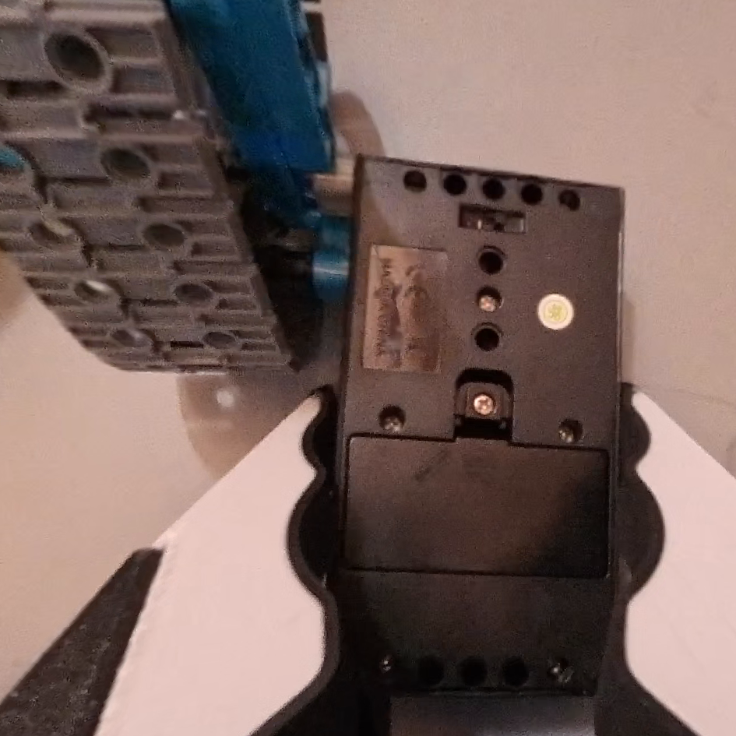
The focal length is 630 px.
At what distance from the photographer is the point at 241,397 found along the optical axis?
16.3cm

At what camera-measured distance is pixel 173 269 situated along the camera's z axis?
115mm

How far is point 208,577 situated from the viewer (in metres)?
0.087

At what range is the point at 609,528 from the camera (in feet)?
0.365

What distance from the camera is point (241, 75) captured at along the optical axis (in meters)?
0.109

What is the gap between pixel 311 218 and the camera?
13.8 centimetres

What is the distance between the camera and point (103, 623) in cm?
8.2

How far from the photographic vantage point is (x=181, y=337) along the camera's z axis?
13.0cm

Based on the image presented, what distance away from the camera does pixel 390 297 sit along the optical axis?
5.06 inches
